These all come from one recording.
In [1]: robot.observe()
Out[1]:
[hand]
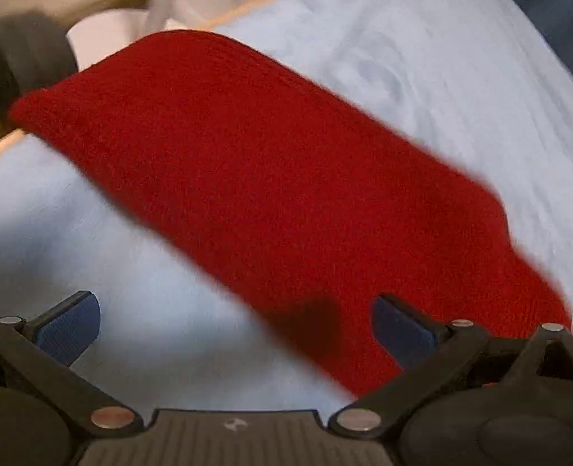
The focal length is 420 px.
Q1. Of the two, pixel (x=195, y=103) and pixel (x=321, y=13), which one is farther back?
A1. pixel (x=321, y=13)

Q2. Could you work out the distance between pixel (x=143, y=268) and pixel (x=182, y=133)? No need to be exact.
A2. 7 centimetres

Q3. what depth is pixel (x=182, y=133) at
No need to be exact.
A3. 20 centimetres

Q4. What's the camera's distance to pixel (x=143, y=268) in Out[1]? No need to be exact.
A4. 17 centimetres

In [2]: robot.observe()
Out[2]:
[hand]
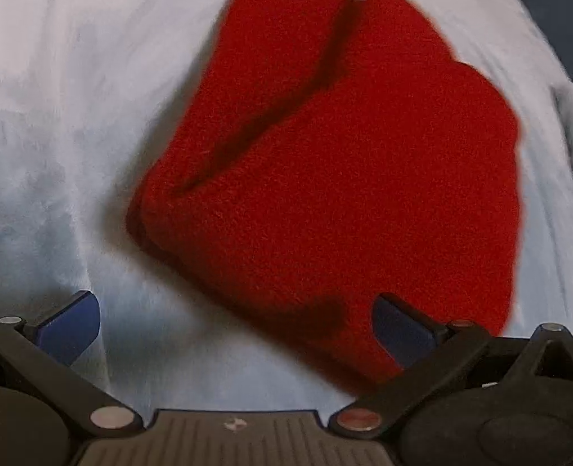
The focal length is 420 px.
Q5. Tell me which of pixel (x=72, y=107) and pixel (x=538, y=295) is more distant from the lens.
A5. pixel (x=538, y=295)

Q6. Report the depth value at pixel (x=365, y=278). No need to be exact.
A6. 20 centimetres

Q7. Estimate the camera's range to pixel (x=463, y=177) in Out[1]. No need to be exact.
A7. 25 centimetres

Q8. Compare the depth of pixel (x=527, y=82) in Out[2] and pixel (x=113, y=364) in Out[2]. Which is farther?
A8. pixel (x=527, y=82) in Out[2]

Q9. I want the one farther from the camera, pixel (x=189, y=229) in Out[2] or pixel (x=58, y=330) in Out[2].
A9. pixel (x=189, y=229) in Out[2]

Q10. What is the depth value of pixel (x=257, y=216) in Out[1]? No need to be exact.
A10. 20 centimetres

